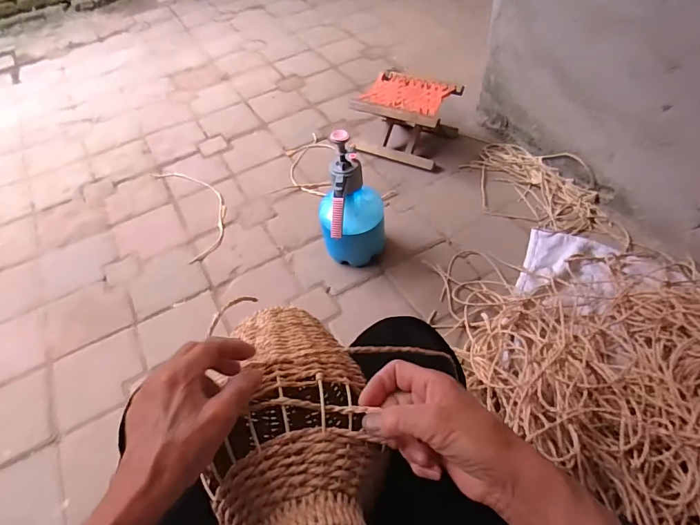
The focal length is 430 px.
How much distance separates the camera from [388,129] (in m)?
1.457

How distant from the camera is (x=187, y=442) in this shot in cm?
28.0

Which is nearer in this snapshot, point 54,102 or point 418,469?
point 418,469

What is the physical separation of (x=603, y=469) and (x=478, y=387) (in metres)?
0.242

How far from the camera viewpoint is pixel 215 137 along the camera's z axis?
5.332ft

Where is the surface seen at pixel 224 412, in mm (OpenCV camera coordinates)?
(-87, 104, 300)

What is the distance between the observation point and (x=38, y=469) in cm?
90.8

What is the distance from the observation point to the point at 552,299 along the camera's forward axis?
40.60 inches

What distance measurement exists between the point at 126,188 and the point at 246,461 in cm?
136.3

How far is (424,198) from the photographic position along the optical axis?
1308 millimetres

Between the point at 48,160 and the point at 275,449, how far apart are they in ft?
5.647

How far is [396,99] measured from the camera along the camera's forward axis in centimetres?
133.7

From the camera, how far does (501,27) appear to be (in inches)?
48.76

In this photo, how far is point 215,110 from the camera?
1.727 metres

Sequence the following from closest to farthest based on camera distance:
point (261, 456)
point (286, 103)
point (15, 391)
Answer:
1. point (261, 456)
2. point (15, 391)
3. point (286, 103)

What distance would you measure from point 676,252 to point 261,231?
110.4 centimetres

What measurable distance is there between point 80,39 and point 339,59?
4.747 ft

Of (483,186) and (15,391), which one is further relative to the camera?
(483,186)

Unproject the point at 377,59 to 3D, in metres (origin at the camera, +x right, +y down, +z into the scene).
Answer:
(0.121, -0.879, 1.875)

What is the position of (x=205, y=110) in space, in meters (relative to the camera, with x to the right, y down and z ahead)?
(-0.582, -0.612, 1.739)

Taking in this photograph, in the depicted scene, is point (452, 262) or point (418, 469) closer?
point (418, 469)

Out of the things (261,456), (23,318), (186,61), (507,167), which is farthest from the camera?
(186,61)

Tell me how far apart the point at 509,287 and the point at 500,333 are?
0.622ft
